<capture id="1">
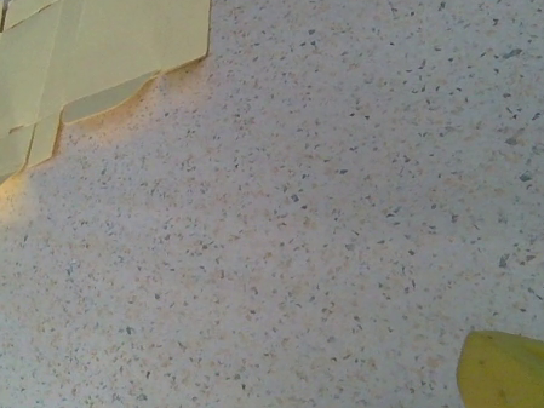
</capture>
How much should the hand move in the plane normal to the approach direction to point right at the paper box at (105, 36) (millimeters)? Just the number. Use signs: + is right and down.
-98, -3
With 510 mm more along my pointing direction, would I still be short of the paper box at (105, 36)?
No.
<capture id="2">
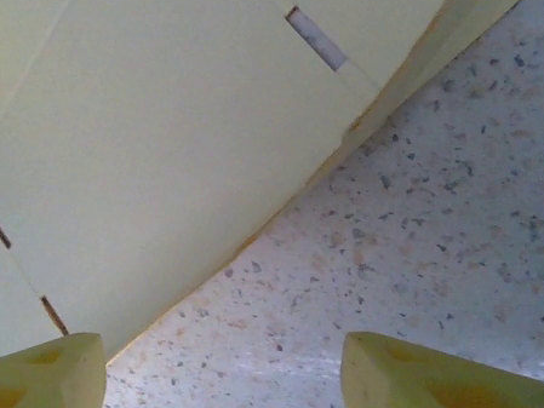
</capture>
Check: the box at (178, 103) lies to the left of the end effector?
Yes.
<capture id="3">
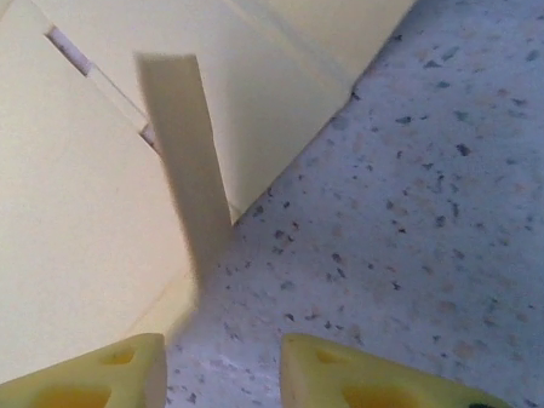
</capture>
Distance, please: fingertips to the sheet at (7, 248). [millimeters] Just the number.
100
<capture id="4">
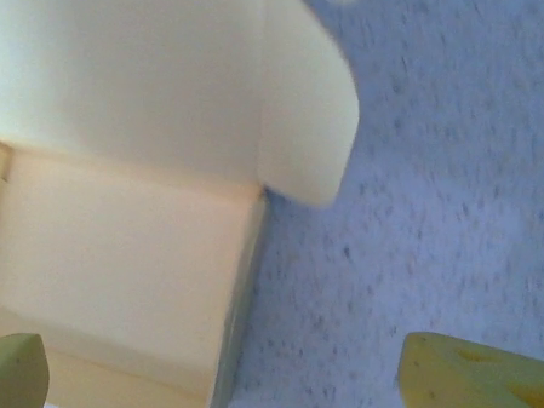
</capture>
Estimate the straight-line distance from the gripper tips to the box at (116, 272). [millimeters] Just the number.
161
